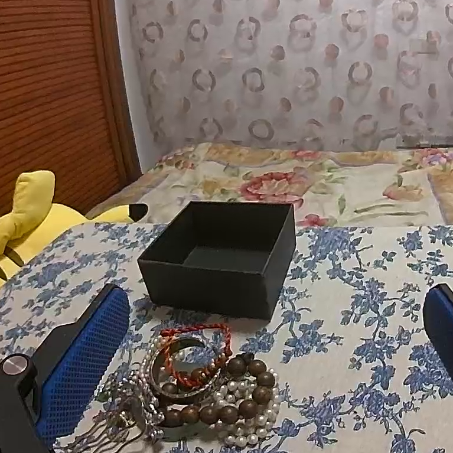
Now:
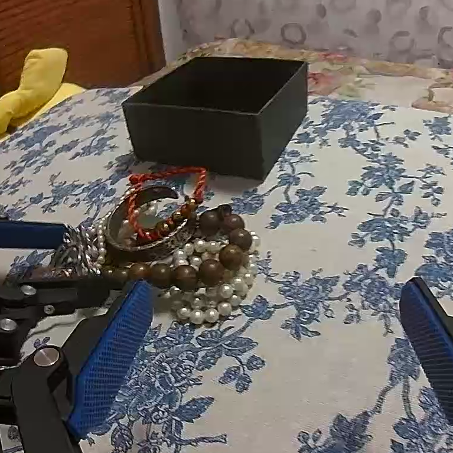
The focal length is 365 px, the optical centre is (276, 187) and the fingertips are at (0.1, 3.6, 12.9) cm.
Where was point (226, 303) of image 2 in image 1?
[262, 429]
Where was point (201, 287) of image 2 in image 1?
[240, 419]
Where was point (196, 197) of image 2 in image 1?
[226, 351]
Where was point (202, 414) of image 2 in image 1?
out of view
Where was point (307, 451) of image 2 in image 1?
out of view
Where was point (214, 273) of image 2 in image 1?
[251, 410]
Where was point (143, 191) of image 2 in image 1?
[174, 343]
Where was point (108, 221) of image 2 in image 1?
[150, 371]
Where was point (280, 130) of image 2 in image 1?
[277, 272]
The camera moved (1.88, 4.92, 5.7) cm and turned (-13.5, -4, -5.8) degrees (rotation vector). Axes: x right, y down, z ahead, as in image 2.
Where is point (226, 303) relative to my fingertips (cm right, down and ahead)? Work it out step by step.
Same point in image 1: (262, 429)
Lens distortion: too large to triangulate
Estimated depth ≈ 18.5 cm
Right of the camera ≈ -2.6 cm
Down from the camera ≈ 6.1 cm
From the fingertips = (right, down, depth) − fingertips = (-2.6, 6.1, 18.5) − (0.1, 3.6, 12.9) = (-2.7, 2.5, 5.6) cm
Would closing now pinch that exact spot? no
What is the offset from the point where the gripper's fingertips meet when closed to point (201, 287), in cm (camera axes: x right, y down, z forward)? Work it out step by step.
Same point in image 1: (240, 419)
Lens distortion: too large to triangulate
Estimated depth ≈ 18.8 cm
Right of the camera ≈ -4.0 cm
Down from the camera ≈ 5.4 cm
From the fingertips = (right, down, depth) − fingertips = (-4.0, 5.4, 18.8) − (0.1, 3.6, 12.9) = (-4.1, 1.8, 5.9) cm
Would closing now pinch that exact spot? no
